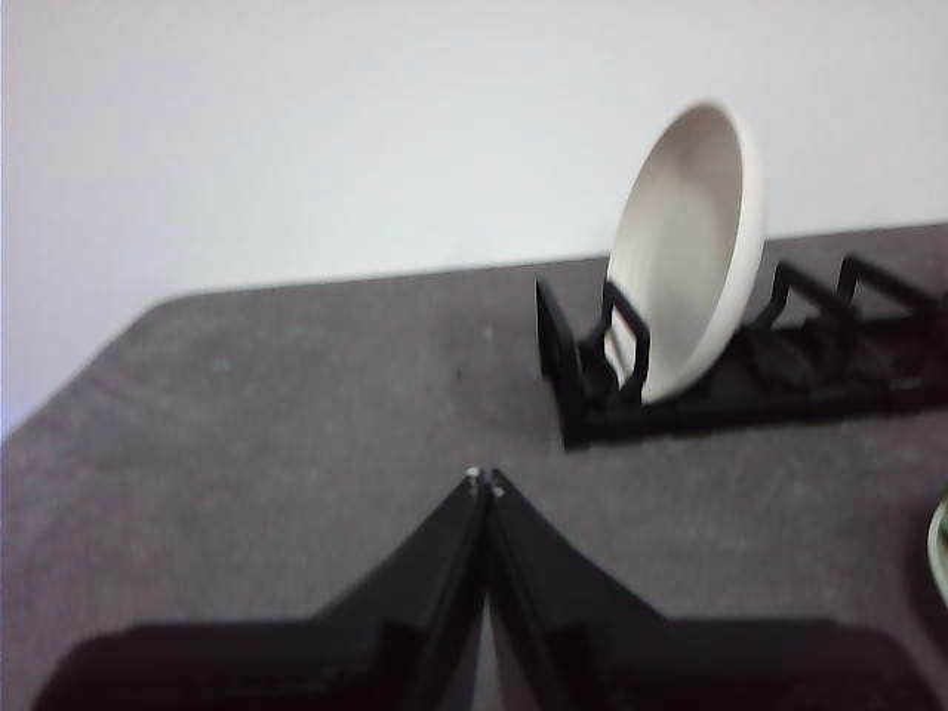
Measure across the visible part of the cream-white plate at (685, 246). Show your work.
Physical size: about 18.2 cm
Edge pixels: (645, 402), (726, 111)
Size in the image = sqrt((726 - 645)^2 + (402 - 111)^2) = 302 px
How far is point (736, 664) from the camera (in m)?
0.053
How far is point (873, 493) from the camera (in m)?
0.375
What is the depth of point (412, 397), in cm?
51.5
